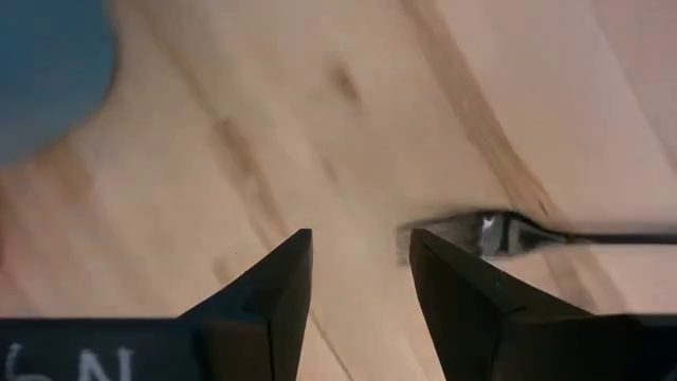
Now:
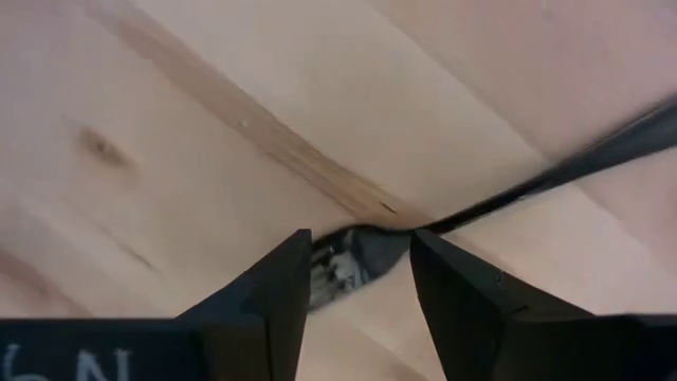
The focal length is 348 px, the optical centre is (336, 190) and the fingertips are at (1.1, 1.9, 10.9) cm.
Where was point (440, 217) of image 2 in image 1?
[583, 232]
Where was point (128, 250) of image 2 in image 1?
[327, 166]
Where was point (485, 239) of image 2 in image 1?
[609, 262]
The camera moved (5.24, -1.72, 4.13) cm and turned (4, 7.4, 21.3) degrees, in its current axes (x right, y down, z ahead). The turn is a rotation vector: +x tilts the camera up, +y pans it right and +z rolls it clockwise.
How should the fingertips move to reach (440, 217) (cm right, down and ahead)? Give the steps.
Same point in image 1: (583, 232)
Lens distortion: small
With the camera's turn undone = (583, 232) rotated by (-4, -7.4, -21.3) degrees = (525, 174)
Parallax in x = 525 - 440 = 85 px
Pixels from centre = 525 - 336 = 189 px
Depth = (focal length * move right - pixels from centre * move ahead) / parallax = (348 * 5.24 - 189 * 4.13) / 85 = (1823.52 - 780.57) / 85 = 1042.95 / 85 = 12.3 cm
Right of the camera = (x - centre x) * depth / focal length = (440 - 336) * 12.3 / 348 = 3.7 cm
Down from the camera = (y - centre y) * depth / focal length = (217 - 190) * 12.3 / 348 = 1.0 cm
From the fingertips = (right, down, depth) - fingertips = (3.7, 1.0, 12.3) - (1.1, 1.9, 10.9) = (2.6, -0.9, 1.4) cm
If I closed now, would that point be between the fingertips? no
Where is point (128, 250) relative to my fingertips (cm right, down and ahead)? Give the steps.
Same point in image 1: (327, 166)
Lens distortion: small
With the camera's turn undone = (327, 166) rotated by (-4, -7.4, -21.3) degrees = (279, 203)
Parallax in x = 279 - 128 = 151 px
Pixels from centre = 279 - 336 = -57 px
Depth = (focal length * move right - pixels from centre * move ahead) / parallax = (348 * 5.24 - (-57) * 4.13) / 151 = (1823.52 - (-235.41)) / 151 = 2058.93 / 151 = 13.6 cm
Right of the camera ~ -8.3 cm
Down from the camera ~ 2.4 cm
From the fingertips = (right, down, depth) - fingertips = (-8.3, 2.4, 13.6) - (1.1, 1.9, 10.9) = (-9.4, 0.5, 2.7) cm
If I closed now, would that point be between the fingertips? no
